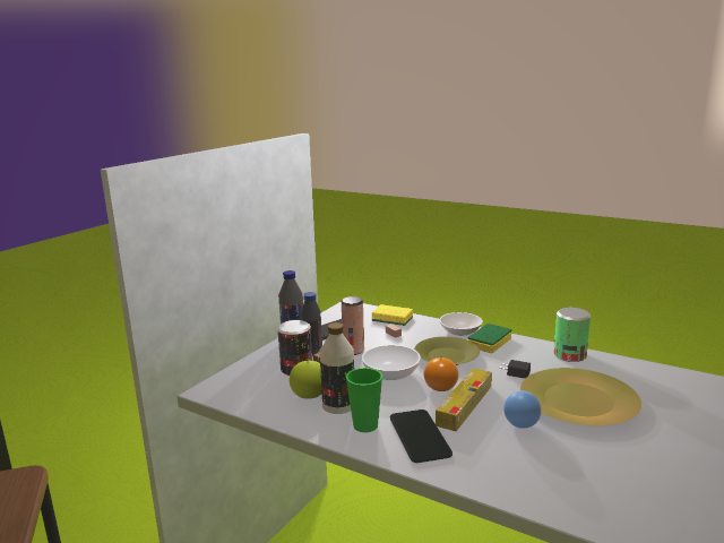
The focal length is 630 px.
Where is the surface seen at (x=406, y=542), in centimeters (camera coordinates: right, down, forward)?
(13.5, 81.6, 189.7)

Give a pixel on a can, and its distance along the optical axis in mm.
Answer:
[294, 344], 1397 mm

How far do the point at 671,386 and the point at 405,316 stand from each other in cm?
65.2

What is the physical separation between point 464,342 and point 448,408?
0.351 metres

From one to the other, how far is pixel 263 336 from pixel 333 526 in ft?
2.236

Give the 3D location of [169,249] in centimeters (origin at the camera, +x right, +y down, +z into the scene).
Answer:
(-43.4, -5.0, 141.7)

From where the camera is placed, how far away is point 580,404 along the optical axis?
127.1 cm

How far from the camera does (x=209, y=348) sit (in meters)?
1.576

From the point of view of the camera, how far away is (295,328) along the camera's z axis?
140.8 cm

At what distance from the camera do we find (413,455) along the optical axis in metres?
1.116

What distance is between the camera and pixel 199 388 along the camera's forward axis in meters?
1.385

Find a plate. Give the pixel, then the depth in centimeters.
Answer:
(583, 396), 130.1 centimeters

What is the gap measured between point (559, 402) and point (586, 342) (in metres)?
0.225

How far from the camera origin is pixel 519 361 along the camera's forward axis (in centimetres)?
141.3

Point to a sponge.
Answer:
(490, 337)

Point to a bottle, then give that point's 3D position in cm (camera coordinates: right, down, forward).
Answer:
[336, 370], at (-5.0, 19.5, 123.8)

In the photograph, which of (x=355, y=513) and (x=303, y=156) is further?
(x=355, y=513)

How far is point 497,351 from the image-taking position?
1521 mm

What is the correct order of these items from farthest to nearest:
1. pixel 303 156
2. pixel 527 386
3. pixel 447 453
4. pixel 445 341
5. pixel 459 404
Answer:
1. pixel 303 156
2. pixel 445 341
3. pixel 527 386
4. pixel 459 404
5. pixel 447 453

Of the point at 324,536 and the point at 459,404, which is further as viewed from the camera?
the point at 324,536

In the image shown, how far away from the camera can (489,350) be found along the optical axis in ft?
4.950
